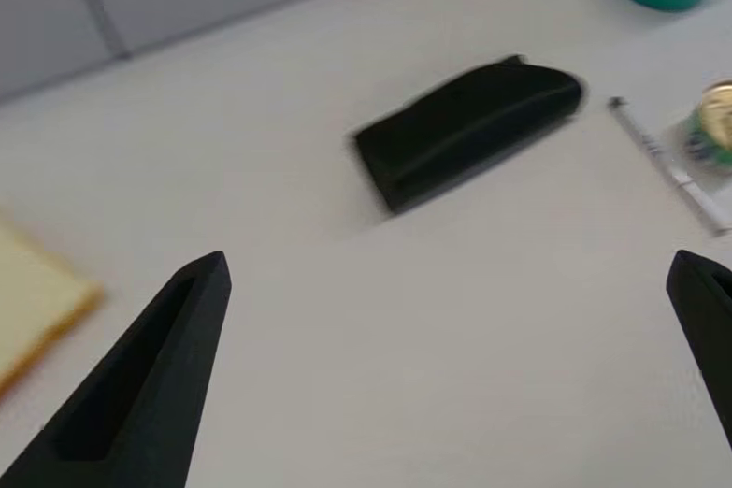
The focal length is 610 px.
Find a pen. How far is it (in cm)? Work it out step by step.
Pixel: (716, 216)
Opposite edges: (610, 99), (728, 231)
Size in pixels = √((728 − 610)² + (231 − 99)²) = 177 px
True size ≈ 14.2 cm
Depth = focal length × true size ÷ size in pixels = 610 × 14.2 ÷ 177 = 48.9 cm
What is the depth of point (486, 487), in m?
0.385
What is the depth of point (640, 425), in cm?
40.9
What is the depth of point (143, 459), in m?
0.079
